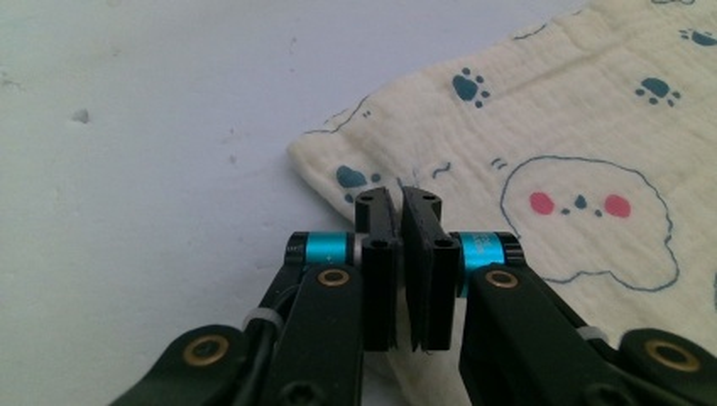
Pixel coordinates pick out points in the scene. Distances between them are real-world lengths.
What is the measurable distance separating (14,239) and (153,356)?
59 mm

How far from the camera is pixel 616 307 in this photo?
0.356ft

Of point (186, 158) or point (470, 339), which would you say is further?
point (186, 158)

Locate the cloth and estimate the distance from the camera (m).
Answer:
(577, 153), 0.134 m

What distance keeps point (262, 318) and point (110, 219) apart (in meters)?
0.079

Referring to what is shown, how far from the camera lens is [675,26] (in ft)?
0.558

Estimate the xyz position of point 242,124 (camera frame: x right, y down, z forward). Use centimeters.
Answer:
(-4.2, -2.9, 13.4)

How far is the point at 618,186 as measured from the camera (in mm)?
128

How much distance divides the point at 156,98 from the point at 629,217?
6.86 inches

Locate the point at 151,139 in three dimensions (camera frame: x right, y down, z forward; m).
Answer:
(-0.074, -0.023, 0.129)

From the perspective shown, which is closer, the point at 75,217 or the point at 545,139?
the point at 75,217

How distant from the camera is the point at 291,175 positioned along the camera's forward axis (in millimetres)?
125

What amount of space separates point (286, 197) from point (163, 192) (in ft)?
0.133

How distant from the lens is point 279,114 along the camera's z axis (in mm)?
137

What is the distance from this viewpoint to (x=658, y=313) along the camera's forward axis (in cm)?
10.8

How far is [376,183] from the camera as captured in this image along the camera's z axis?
106 millimetres

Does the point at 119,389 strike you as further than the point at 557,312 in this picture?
Yes

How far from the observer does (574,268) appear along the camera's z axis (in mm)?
114
